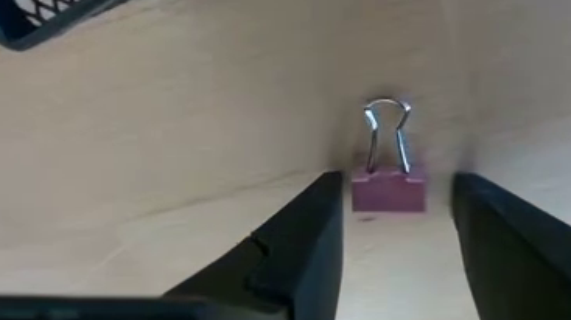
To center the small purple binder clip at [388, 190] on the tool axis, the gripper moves 0.1 cm left and 0.8 cm up.
